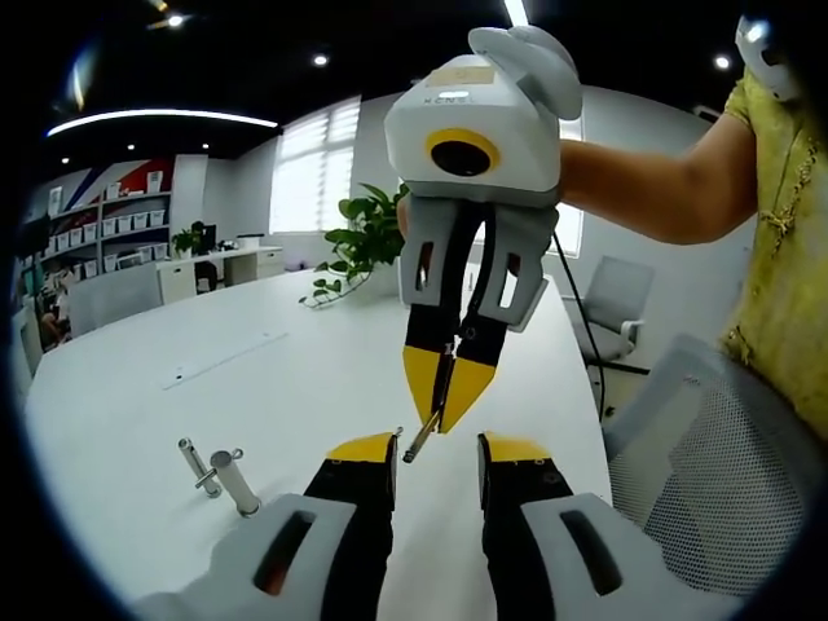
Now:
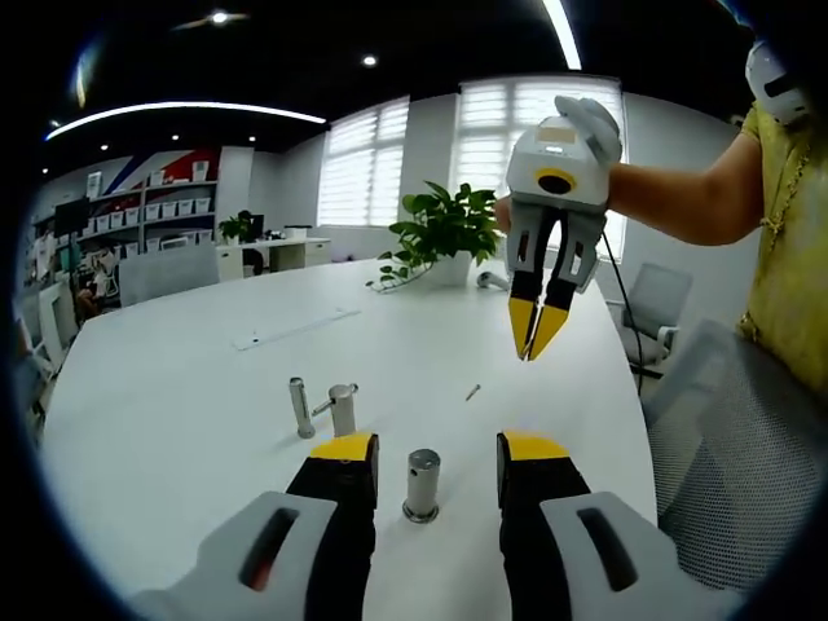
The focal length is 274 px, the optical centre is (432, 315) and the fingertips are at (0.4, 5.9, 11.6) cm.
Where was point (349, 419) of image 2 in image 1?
[240, 485]
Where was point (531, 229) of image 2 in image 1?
[436, 238]
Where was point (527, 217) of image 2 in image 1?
[431, 220]
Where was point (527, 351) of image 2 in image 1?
[435, 421]
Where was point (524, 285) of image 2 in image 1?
[425, 326]
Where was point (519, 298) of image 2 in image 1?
[417, 346]
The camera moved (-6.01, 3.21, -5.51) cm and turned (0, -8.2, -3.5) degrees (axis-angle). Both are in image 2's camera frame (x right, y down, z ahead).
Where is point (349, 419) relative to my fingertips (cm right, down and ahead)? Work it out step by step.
Same point in image 1: (240, 485)
Lens distortion: too large to triangulate
Estimated depth ≈ 21.1 cm
Right of the camera ≈ -6.9 cm
Down from the camera ≈ 8.7 cm
From the fingertips = (right, down, depth) − fingertips = (-6.9, 8.7, 21.1) − (0.4, 5.9, 11.6) = (-7.3, 2.8, 9.5) cm
Would closing now pinch that exact spot? no
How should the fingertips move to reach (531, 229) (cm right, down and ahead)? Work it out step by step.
Same point in image 1: (436, 238)
Lens distortion: too large to triangulate
Estimated depth ≈ 20.2 cm
Right of the camera ≈ 7.9 cm
Down from the camera ≈ -6.9 cm
From the fingertips = (right, down, depth) − fingertips = (7.9, -6.9, 20.2) − (0.4, 5.9, 11.6) = (7.5, -12.8, 8.6) cm
Would closing now pinch that exact spot? no
